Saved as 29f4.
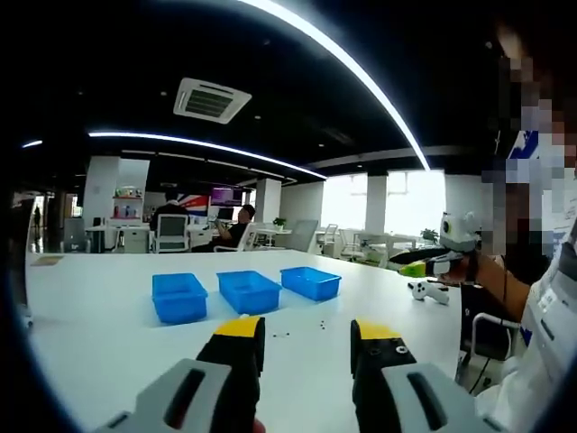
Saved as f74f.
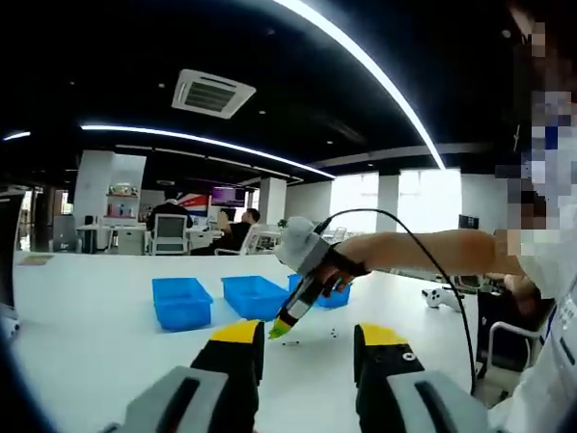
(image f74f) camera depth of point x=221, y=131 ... 3.4 metres
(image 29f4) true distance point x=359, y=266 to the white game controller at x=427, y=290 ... 0.5 metres
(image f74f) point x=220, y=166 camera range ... 5.2 metres
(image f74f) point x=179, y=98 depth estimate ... 2.0 metres
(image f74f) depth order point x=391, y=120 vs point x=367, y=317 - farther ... point x=391, y=120
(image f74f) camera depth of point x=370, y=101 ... 2.3 metres
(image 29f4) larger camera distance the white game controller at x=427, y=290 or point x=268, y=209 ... point x=268, y=209
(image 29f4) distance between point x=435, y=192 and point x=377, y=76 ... 3.2 metres
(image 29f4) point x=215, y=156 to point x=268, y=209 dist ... 2.2 metres
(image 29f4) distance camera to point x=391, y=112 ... 2.0 metres
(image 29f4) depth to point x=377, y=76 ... 1.6 metres
